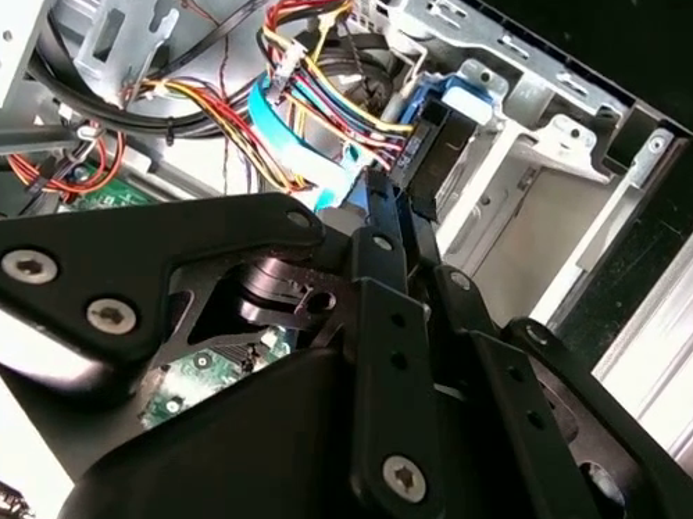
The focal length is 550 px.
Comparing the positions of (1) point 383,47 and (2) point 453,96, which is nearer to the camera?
(2) point 453,96

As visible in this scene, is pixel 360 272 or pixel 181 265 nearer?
pixel 181 265

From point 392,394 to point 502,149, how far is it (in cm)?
13.5

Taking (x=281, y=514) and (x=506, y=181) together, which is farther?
(x=506, y=181)

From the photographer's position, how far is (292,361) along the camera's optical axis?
8.5 cm

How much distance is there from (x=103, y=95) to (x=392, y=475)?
0.278 meters

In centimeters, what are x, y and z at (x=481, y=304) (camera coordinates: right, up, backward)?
(3.1, -1.0, -12.5)

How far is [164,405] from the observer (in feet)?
1.218

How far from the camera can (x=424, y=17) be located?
167 mm

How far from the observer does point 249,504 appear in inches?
2.41

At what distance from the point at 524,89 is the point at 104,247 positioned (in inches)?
6.02

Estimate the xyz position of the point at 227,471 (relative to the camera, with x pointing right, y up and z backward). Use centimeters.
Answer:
(-1.4, -2.4, -6.4)

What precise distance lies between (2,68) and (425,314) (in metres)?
0.169

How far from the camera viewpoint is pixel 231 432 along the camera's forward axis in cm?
6.9

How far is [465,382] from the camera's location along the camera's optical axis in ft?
0.321

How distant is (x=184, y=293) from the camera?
0.091 m

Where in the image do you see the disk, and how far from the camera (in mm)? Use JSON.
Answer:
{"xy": [435, 157], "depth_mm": 192}

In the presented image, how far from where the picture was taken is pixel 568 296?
0.610ft

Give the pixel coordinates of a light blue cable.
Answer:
(277,132)
